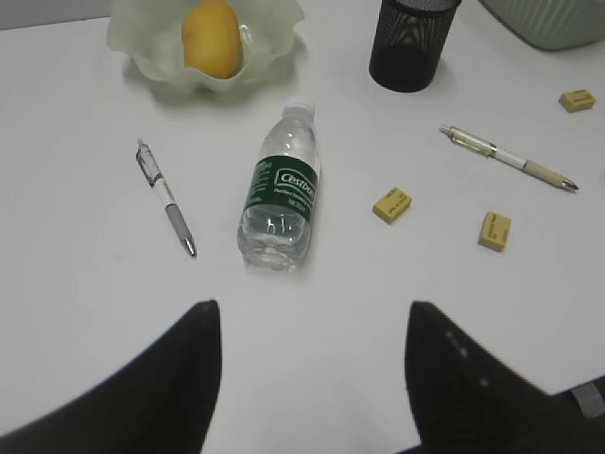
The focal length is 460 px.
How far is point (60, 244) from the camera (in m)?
0.398
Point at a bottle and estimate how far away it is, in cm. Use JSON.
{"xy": [274, 232], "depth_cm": 36.1}
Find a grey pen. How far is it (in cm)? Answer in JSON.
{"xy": [146, 160], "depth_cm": 45.3}
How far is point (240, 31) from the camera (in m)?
0.585
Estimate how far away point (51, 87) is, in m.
0.512
